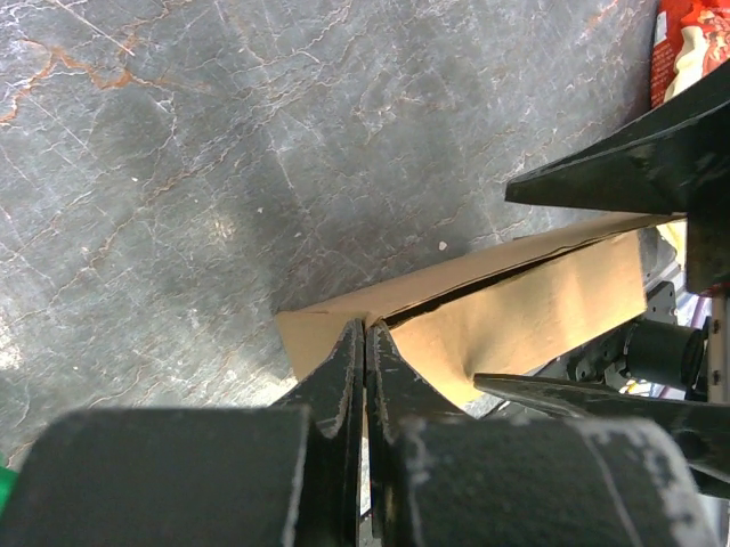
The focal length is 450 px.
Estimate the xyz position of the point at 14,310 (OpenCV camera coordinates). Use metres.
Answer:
(-0.155, 0.016, 0.191)

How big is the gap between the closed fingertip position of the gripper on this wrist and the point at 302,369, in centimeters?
9.5

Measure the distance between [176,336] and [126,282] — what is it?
0.037 meters

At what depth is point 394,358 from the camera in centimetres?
10.9

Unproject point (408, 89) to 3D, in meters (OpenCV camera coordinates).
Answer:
(0.024, -0.122, 0.293)

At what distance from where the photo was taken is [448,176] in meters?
0.320

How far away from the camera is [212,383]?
24.2 centimetres

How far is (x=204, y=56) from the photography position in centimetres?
22.3

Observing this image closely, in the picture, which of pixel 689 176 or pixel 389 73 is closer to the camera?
pixel 689 176

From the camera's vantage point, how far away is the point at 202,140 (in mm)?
226

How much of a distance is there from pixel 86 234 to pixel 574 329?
23.6 centimetres

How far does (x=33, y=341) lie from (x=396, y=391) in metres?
0.189

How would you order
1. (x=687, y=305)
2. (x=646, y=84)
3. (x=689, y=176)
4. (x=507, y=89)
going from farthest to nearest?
(x=687, y=305)
(x=646, y=84)
(x=507, y=89)
(x=689, y=176)

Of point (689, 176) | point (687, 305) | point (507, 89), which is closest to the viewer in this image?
point (689, 176)

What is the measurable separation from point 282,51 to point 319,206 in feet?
0.286

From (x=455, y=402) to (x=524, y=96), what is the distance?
10.71 inches

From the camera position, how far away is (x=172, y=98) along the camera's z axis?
0.711 ft

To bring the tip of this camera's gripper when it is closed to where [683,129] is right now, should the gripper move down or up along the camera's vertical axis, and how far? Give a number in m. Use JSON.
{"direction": "up", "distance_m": 0.069}

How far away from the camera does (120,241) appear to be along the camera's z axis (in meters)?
0.211

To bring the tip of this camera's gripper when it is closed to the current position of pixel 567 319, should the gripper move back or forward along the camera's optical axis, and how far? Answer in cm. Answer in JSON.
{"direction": "forward", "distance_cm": 6.8}

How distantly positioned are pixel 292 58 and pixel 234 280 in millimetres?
128

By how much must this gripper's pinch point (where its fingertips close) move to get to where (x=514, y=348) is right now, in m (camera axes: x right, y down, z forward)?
(0.067, 0.014, 0.052)

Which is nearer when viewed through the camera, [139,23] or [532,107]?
[139,23]

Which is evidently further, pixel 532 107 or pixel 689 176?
pixel 532 107

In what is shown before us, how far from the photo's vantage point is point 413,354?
17.1 centimetres

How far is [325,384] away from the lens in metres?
0.092

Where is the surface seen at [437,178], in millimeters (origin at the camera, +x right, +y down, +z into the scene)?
(46, -68, 314)
